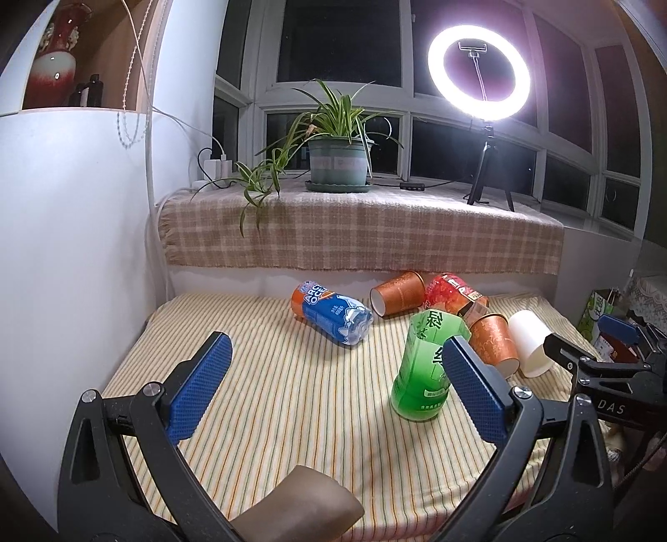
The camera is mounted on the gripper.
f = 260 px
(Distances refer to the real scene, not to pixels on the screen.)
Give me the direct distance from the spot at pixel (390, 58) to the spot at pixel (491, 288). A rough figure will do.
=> It comes to 1134 mm.
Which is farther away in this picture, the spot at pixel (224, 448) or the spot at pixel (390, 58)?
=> The spot at pixel (390, 58), I'd say.
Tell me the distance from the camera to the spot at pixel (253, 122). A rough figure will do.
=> It's roughly 1003 mm from the lens.
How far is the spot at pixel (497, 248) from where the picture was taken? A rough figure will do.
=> Close to 465 mm.
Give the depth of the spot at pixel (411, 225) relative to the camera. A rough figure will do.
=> Depth: 447 mm.
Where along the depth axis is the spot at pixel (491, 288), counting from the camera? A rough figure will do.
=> I'd say 504 mm.
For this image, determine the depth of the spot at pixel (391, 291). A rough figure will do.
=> About 430 mm.
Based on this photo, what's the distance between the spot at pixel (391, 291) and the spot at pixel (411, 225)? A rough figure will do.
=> Straight line: 125 mm.
